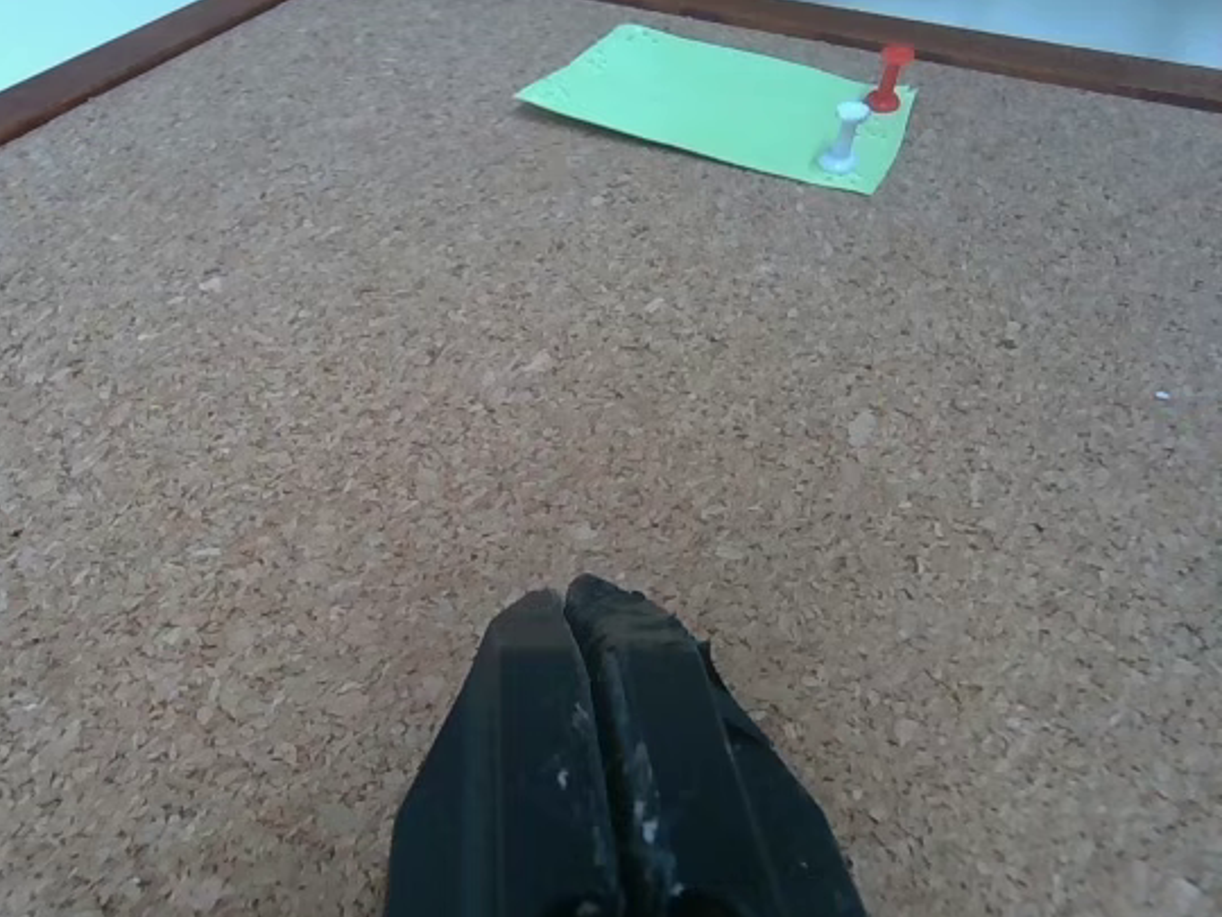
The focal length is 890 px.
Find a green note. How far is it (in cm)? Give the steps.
Pixel: (741, 107)
Endpoints: (566, 68), (900, 144)
Apparent span = sqrt((900 - 566)^2 + (144 - 68)^2) = 343 px
Actual span: about 7.7 cm
Distance from the camera = focal length * actual span / apparent span = 890 * 7.7 / 343 = 20.0 cm
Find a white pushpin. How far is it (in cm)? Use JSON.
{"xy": [838, 157], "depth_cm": 17.8}
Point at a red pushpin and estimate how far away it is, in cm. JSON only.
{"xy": [883, 100], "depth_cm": 19.2}
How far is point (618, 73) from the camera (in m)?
0.206
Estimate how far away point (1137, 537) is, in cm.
11.6
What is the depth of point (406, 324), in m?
0.147
